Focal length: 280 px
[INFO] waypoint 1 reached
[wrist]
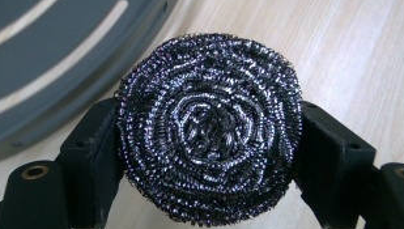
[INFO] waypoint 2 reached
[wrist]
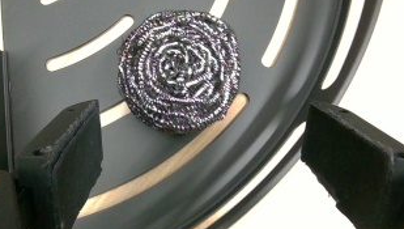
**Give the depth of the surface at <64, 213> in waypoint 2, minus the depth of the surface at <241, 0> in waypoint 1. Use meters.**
-0.120 m

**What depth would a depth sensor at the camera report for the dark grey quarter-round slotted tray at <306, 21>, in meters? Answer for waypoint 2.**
approximately 0.176 m

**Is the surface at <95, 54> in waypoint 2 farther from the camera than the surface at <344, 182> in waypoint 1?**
yep

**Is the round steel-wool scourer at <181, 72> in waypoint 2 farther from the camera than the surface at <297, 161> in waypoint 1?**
yep

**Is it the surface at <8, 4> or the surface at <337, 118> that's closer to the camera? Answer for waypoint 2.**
the surface at <337, 118>

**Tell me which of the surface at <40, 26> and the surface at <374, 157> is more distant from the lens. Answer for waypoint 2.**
the surface at <40, 26>

